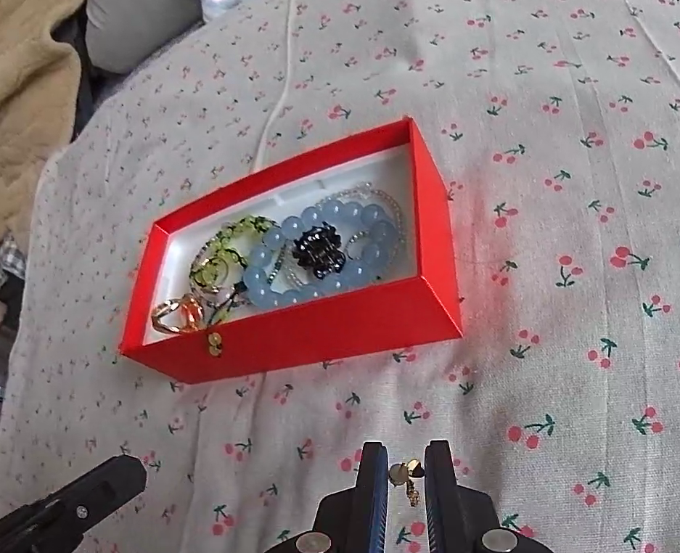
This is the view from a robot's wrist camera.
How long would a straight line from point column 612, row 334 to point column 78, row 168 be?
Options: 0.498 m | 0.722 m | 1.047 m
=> 0.722 m
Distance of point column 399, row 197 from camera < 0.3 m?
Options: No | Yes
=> Yes
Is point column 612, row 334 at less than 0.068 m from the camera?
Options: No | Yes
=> No
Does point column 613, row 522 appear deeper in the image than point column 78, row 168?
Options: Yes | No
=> No
